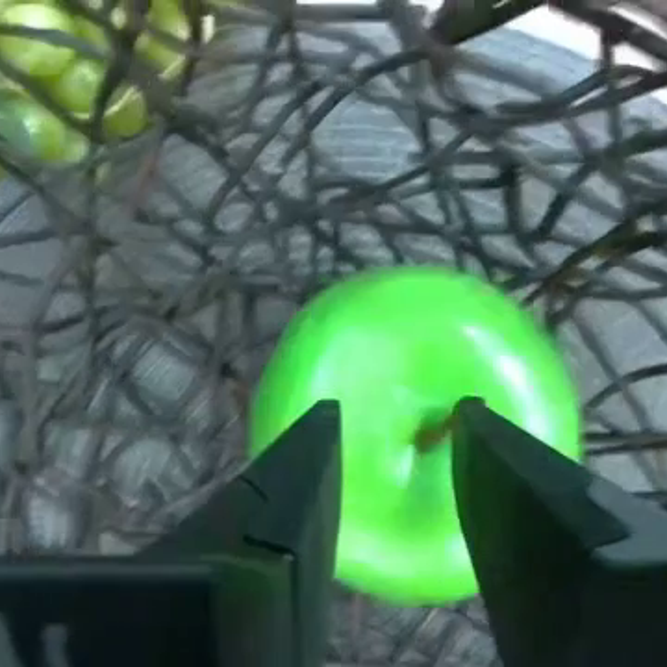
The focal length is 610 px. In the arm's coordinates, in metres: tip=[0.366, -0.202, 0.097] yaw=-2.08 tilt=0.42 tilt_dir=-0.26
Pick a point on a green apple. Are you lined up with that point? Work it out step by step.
Green apple: at (506, 371)
Going straight down, the gripper lands at: (412, 419)
Gap right in the image ≈ 0.020 m
Gap up in the image ≈ 0.010 m
Image right, in the arm's axes = (cos(yaw), sin(yaw)) = (cos(-2.08), sin(-2.08)) = (-0.487, -0.873)
Image up, in the arm's axes = (-sin(yaw), cos(yaw)) = (0.873, -0.487)
Move = gap right · image right + gap up · image up = 0.020 · (-0.487, -0.873) + 0.010 · (0.873, -0.487) = (-0.001, -0.022) m
Goal = tip + move = (0.366, -0.202) + (-0.001, -0.022) = (0.365, -0.224) m
Length of the move = √((-0.001)² + (-0.022)²) = 0.022 m
Lined up (within 0.02 m)? 0.022 ≥ 0.02, so no
